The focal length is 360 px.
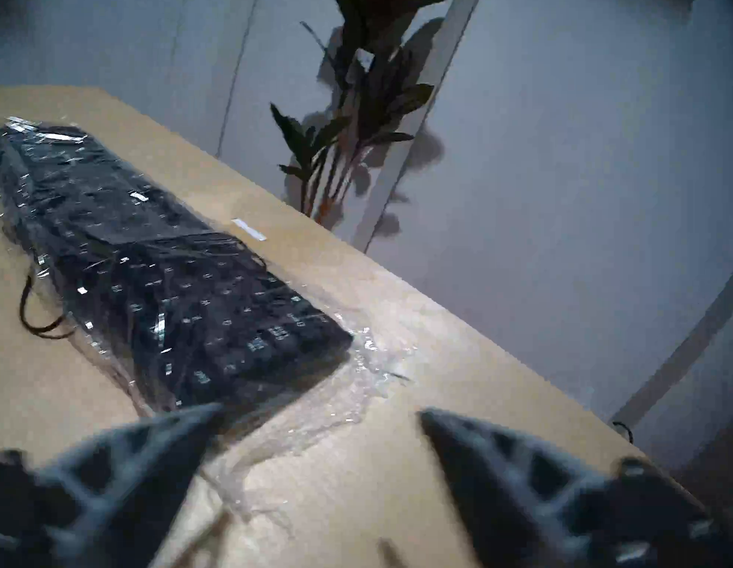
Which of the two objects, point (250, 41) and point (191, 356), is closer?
point (191, 356)

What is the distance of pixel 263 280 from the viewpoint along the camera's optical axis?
0.231 m

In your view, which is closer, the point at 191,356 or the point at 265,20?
the point at 191,356

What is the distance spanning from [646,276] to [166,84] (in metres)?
2.931

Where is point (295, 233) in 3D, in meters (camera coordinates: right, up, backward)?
(-0.075, 0.057, -0.390)

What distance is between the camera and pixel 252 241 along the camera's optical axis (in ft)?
1.092

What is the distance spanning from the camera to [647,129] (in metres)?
1.107

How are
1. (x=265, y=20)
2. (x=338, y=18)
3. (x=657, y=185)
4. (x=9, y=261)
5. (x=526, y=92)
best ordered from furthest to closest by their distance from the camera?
(x=265, y=20)
(x=338, y=18)
(x=526, y=92)
(x=657, y=185)
(x=9, y=261)

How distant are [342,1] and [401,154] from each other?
678 millimetres

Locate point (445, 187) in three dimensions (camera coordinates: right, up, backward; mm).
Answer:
(365, 442, -1690)

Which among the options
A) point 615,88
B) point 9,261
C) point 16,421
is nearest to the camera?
point 16,421

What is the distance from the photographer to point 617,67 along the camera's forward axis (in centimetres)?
124.7

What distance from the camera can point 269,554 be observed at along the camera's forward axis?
127 mm

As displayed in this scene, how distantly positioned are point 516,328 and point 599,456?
1.276 meters

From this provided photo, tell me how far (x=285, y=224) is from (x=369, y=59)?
1305 millimetres

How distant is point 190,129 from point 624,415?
9.398 ft

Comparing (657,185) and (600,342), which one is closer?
(657,185)

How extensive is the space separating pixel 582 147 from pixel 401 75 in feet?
2.476

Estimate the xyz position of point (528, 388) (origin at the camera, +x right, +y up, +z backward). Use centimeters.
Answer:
(14.1, -8.9, -31.2)

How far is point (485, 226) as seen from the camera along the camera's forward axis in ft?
5.352

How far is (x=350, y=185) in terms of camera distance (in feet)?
5.622

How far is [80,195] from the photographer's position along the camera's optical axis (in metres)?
0.229

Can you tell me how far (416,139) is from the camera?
5.635 ft
